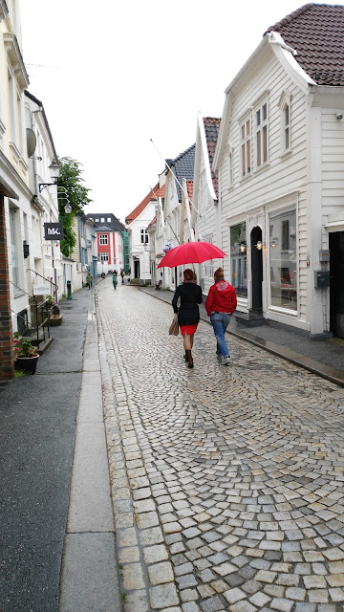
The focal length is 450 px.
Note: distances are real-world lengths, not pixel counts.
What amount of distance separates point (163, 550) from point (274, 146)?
1122 centimetres

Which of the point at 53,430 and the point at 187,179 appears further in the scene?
the point at 187,179

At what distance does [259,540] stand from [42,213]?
1743 centimetres

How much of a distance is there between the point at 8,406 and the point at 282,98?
9.92 m

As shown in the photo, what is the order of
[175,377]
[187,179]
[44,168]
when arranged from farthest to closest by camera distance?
[187,179] > [44,168] > [175,377]

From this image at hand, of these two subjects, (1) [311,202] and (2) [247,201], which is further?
(2) [247,201]

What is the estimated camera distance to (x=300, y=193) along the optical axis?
10562mm

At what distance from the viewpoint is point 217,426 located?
5.23m

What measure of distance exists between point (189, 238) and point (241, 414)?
881 inches

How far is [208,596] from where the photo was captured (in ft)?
8.44

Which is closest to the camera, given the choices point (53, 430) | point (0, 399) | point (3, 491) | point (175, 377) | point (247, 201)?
point (3, 491)

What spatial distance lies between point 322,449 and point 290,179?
26.7ft

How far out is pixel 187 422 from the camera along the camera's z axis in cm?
544

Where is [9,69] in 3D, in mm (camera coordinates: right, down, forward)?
(-4015, -5828, 11117)

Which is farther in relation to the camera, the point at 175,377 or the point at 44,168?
the point at 44,168

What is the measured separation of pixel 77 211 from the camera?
34875 mm

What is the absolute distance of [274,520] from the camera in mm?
3279

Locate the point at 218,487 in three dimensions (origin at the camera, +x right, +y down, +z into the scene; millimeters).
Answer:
(391, 1527, 3805)

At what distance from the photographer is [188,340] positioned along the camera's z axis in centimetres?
835

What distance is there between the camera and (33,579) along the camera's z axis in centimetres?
268

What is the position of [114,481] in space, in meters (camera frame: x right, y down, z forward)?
(-0.52, 1.57, 4.05)

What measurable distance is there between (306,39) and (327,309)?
6857 mm

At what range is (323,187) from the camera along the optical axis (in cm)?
1000
